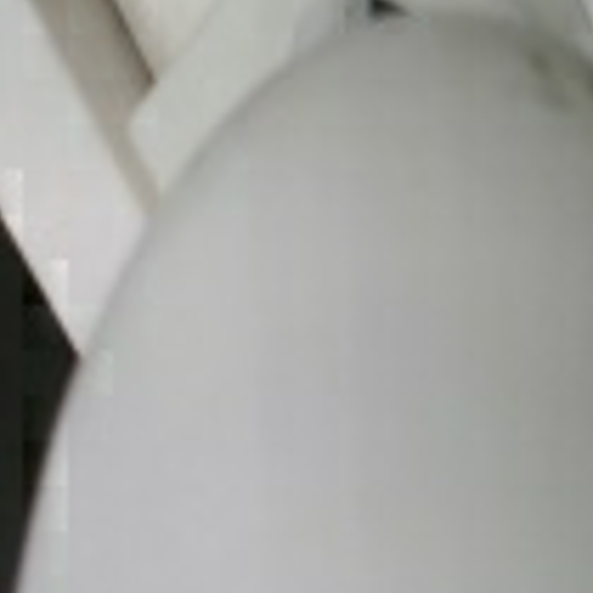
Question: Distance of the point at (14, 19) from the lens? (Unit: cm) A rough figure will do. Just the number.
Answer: 15

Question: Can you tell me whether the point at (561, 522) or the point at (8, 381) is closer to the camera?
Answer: point at (561, 522)

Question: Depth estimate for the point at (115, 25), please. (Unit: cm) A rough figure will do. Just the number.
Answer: 17

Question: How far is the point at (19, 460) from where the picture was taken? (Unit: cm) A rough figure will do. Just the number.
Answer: 21

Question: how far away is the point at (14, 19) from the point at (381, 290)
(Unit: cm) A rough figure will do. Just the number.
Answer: 12

